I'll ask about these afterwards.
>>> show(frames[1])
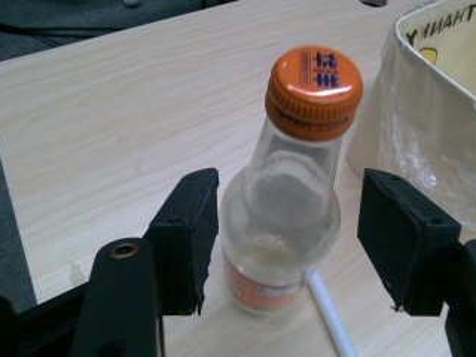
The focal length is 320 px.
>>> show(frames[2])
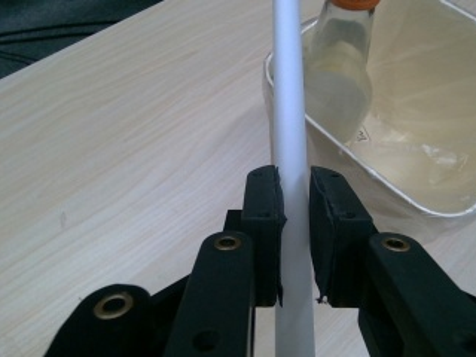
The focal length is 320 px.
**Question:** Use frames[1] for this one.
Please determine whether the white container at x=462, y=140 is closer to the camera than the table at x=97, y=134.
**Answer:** yes

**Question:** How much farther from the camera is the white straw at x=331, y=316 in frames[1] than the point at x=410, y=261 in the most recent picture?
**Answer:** 18.2 cm

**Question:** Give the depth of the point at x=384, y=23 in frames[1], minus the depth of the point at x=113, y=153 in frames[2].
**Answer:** 10.9 cm

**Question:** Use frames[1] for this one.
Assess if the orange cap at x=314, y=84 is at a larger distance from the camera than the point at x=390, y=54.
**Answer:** no

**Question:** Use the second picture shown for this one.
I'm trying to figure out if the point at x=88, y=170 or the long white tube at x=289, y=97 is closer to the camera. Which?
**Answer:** the long white tube at x=289, y=97

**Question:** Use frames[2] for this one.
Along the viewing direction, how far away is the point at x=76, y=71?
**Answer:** approx. 42.1 cm

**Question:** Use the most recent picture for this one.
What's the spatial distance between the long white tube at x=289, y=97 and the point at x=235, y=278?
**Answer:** approx. 7.5 cm

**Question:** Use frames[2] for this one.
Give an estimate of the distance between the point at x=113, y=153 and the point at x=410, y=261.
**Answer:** approx. 34.7 cm

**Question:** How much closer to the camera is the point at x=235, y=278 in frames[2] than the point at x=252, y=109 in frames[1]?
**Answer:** 30.8 cm

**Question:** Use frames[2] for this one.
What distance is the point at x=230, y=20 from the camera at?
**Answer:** approx. 44.9 cm

